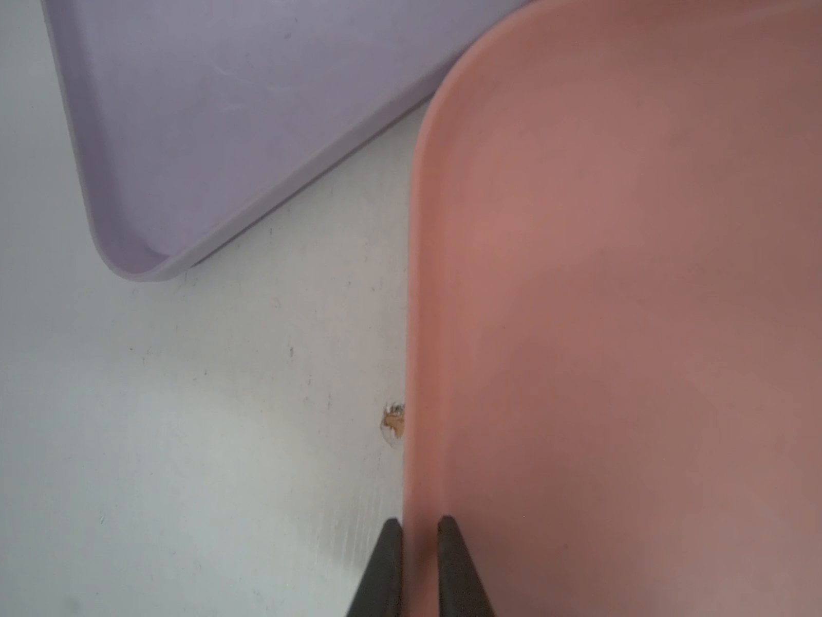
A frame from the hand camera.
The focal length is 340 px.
1. Does the pink tray at pixel column 628, row 320 lie on the left-hand or right-hand side of the gripper?
Right.
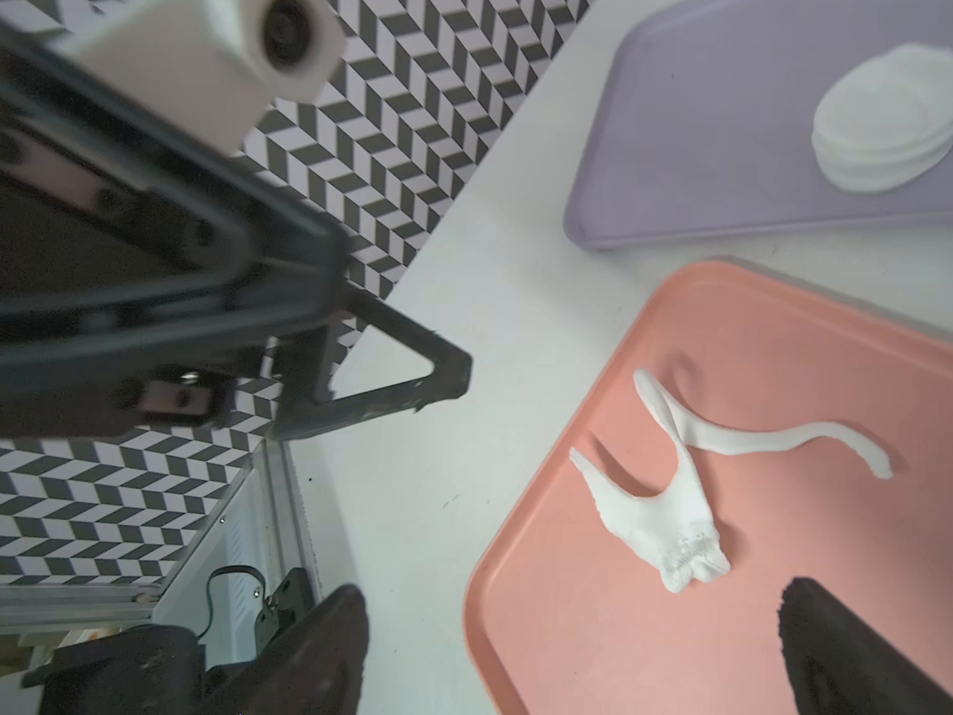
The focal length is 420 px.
2. Does the dough at pixel column 664, row 515 lie on the left-hand or right-hand side of the gripper?
Right.
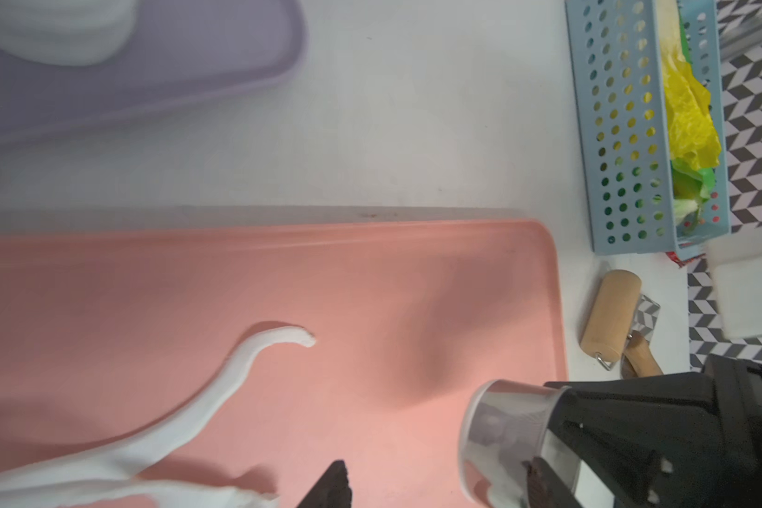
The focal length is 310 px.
3. Does the dumpling wrappers at pixel column 48, row 29 lie on the left-hand or right-hand side of the gripper?
Left.
